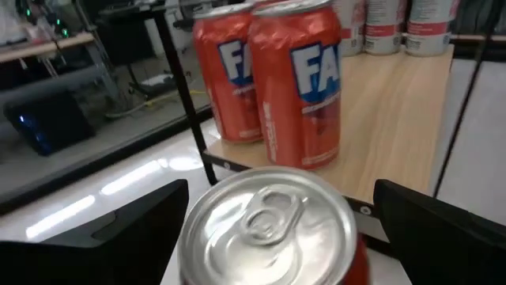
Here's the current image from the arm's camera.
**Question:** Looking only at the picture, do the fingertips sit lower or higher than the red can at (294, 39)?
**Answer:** lower

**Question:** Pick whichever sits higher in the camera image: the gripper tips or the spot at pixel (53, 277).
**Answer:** the gripper tips

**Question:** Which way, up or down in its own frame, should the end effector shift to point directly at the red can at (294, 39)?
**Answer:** up

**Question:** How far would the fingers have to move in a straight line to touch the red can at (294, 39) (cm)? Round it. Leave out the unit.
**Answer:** 9

